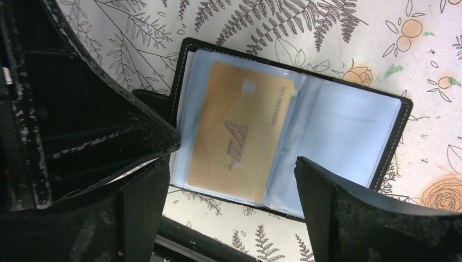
Question: Suppose you drive the end effector forward by 8 cm. Would you still come up short of the thin credit card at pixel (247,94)? Write 1 for yes and 0 for no.
Answer: 0

Question: Range to the flowery table cover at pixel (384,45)? Use cm. Just the number.
Answer: 15

Question: The thin credit card is on the left or the right of the end effector?
Answer: right

Question: Identify whether the flowery table cover is left or right of the gripper in the image.
Answer: right

